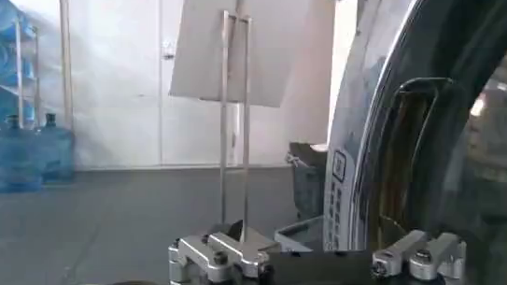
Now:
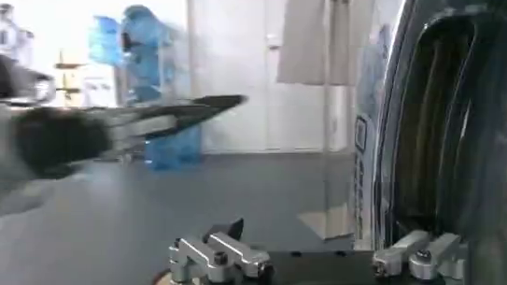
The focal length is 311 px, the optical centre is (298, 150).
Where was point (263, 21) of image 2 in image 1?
[157, 27]
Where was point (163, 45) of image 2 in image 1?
[23, 37]
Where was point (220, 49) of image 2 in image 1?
[103, 51]
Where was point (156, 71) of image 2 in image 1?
[11, 68]
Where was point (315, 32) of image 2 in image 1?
[212, 47]
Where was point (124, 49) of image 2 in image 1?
out of view
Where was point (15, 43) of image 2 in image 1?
out of view
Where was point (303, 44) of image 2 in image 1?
[200, 58]
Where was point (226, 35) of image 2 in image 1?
[111, 36]
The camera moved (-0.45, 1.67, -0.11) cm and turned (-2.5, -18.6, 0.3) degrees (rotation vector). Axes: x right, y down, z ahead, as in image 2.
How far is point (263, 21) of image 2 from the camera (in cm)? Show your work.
Same point in image 1: (157, 27)
Lens distortion: small
Corrected for the turn = (157, 27) rotated by (2.5, 18.6, -0.3) degrees = (265, 23)
Shift in x = 265 - 263 = 2 px, too small to triangulate
Estimated depth ~ 330.3 cm
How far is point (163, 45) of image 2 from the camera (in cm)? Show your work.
Same point in image 1: (23, 37)
Lens distortion: small
Corrected for the turn = (23, 37) rotated by (2.5, 18.6, -0.3) degrees = (164, 45)
Shift in x = 164 - 163 = 1 px, too small to triangulate
Estimated depth ~ 319.3 cm
